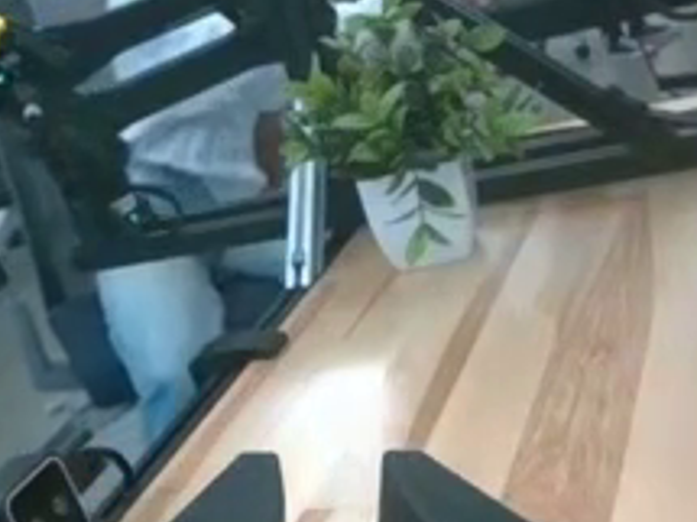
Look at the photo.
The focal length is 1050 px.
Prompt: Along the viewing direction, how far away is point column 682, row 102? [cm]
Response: 78.8

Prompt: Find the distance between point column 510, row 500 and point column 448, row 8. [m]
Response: 0.388

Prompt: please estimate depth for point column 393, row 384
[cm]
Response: 55.9

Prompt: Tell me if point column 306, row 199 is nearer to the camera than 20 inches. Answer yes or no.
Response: no

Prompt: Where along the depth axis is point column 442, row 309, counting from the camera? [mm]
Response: 629

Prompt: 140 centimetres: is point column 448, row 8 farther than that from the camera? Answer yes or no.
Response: no

